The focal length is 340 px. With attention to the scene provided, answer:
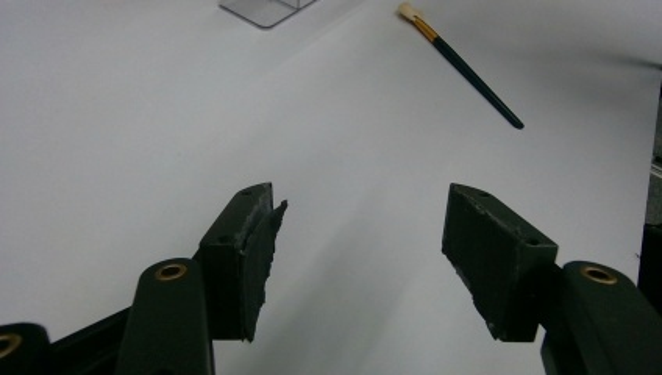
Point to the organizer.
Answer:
(266, 8)

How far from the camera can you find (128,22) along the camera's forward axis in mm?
272

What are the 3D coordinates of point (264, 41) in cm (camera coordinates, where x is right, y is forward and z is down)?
(-5.4, 27.6, -12.0)

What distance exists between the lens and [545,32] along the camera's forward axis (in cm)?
33.2

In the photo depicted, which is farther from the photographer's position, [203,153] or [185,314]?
[203,153]

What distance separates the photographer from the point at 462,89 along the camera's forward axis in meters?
0.27

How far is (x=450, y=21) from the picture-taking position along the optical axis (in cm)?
32.4

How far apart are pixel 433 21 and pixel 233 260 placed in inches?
12.84

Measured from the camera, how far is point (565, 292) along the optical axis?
6.4 centimetres

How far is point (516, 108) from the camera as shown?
0.865 ft

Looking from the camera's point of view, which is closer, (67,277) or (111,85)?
(67,277)

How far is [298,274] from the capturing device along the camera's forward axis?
0.17 m

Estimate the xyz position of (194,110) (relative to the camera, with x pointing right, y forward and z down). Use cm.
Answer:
(-9.2, 22.8, -5.2)

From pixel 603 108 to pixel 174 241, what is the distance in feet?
1.10

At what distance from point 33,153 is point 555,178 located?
0.33 meters

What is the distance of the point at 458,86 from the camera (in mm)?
271

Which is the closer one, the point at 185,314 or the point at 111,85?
the point at 185,314

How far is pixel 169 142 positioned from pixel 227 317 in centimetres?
16.9
